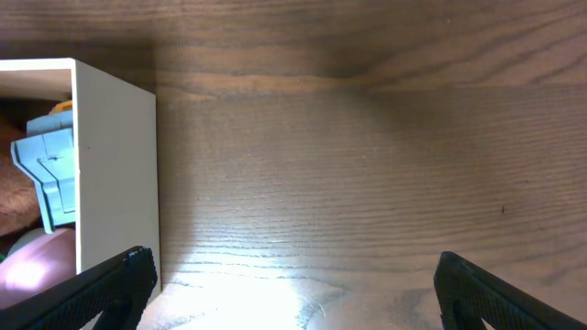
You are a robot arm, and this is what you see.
**Question:** which is deeper the surface at (472,277) or the surface at (440,247)
**Answer:** surface at (440,247)

**Question:** How far does the surface at (163,182) lie from the point of view of this shot? Report lengths in centimetres. Just the number.
**Answer:** 27.6

**Question:** Estimate the true distance between the surface at (422,152) and the surface at (494,60). Report lengths in centimetres. Just the number.
**Answer:** 10.5

**Question:** The surface at (494,60) — depth? Report lengths in centimetres. Just the number.
**Answer:** 26.3

**Question:** Next, the distance between the surface at (440,247) and the surface at (150,173). Report lengths in centimetres. Just the number.
**Answer:** 26.7

**Question:** Is the separation between the surface at (422,152) and the camera under 13 centimeters? Answer yes or no.
**Answer:** No

